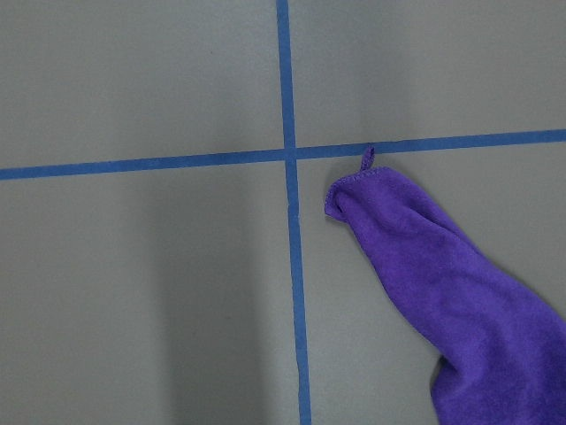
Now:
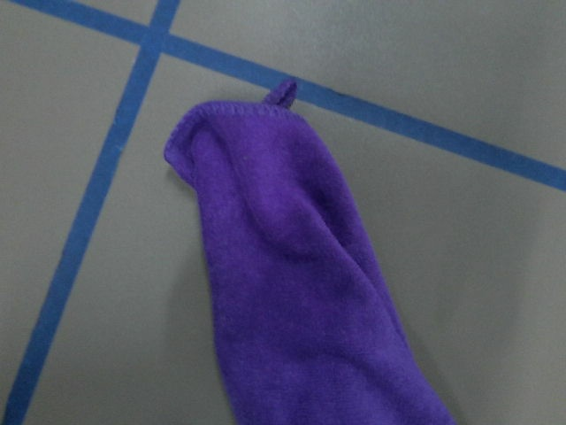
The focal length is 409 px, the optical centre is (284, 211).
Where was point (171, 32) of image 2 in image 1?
[296, 146]
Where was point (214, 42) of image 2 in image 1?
[321, 142]
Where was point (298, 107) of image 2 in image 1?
[378, 157]
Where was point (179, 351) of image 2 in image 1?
[369, 304]
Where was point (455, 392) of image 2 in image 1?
[520, 272]
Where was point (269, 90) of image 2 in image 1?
[361, 156]
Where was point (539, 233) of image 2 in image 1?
[535, 170]
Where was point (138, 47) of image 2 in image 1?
[283, 161]
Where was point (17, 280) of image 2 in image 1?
[275, 300]
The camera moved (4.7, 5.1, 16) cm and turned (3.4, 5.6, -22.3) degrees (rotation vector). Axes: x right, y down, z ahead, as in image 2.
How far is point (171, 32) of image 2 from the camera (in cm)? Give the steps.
Match in image 1: (296, 146)
Lens distortion: small
Without the rotation = (296, 146) rotated by (-3.4, -5.6, 22.3) degrees = (276, 172)
Shift in y = 172 - 32 = 140 px
Pixels from centre = 172 - 211 = -39 px
Depth = (focal length * move down - pixels from centre * move ahead) / shift = (409 * 5.1 - (-39) * 16) / 140 = (2085.9 - (-624)) / 140 = 2709.9 / 140 = 19.4 cm
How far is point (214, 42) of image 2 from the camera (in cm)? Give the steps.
Match in image 1: (321, 142)
Lens distortion: small
Without the rotation = (321, 142) rotated by (-3.4, -5.6, 22.3) degrees = (300, 178)
Shift in y = 178 - 42 = 136 px
Pixels from centre = 178 - 211 = -33 px
Depth = (focal length * move down - pixels from centre * move ahead) / shift = (409 * 5.1 - (-33) * 16) / 136 = (2085.9 - (-528)) / 136 = 2613.9 / 136 = 19.2 cm
